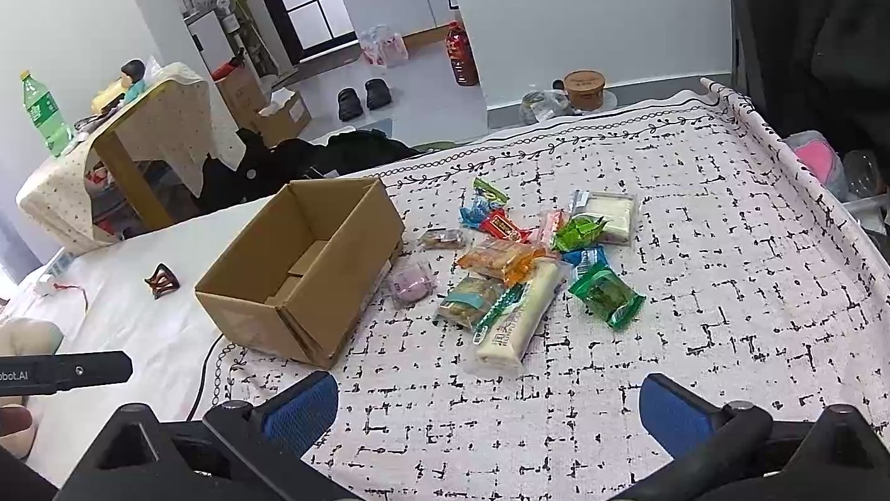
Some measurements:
Operator: Which of the green foil snack packet at (604, 294) or the cardboard box at (303, 220) would be the wrong answer to 'which is bigger in real life?'
Robot: The green foil snack packet
Operator: At the same range, which of the cardboard box at (303, 220) or the green foil snack packet at (604, 294) would return more points to a depth camera?
Robot: The cardboard box
